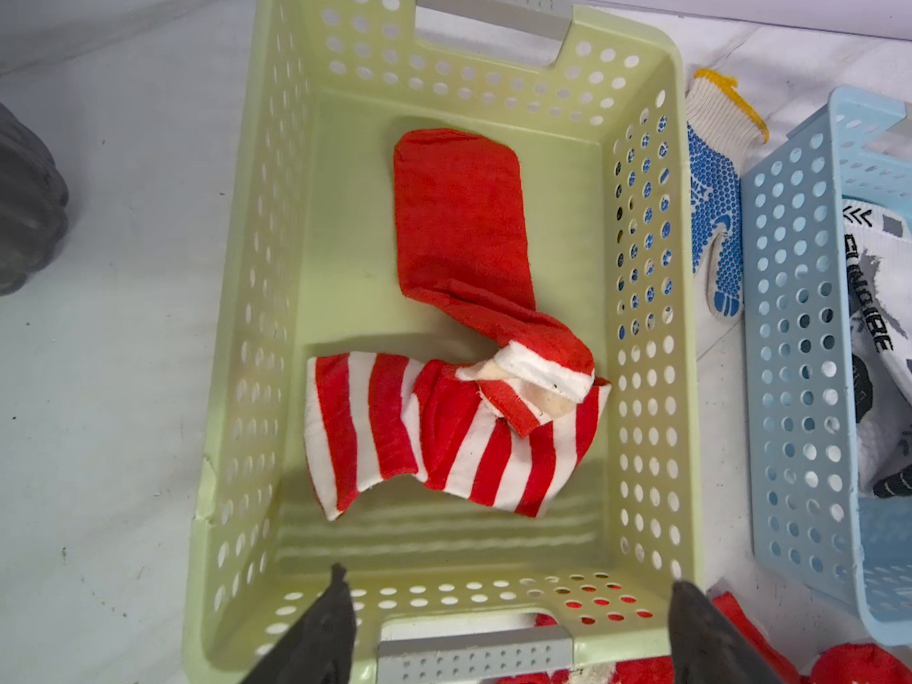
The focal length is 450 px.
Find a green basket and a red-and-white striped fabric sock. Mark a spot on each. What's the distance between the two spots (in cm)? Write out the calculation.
Green basket: at (349, 83), depth ≈ 26.8 cm
Red-and-white striped fabric sock: at (397, 419), depth ≈ 21.5 cm
Gap across the image ≈ 18.5 cm
Depth gap = 26.8 − 21.5 = 5.3 cm
Straight-line distance = √(gap across the image² + depth gap²) = √(18.5² + 5.3²) = 19.2 cm
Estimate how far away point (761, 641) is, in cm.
28.5
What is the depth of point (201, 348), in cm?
24.2
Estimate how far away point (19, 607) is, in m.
0.21
